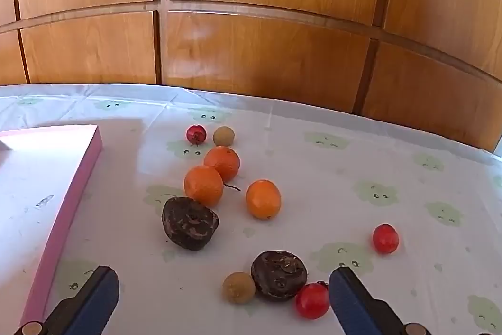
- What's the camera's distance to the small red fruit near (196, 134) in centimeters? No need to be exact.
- 36 centimetres.
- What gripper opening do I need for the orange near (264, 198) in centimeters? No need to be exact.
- 3 centimetres.
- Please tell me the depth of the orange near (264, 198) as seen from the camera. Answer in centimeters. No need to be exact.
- 27 centimetres.
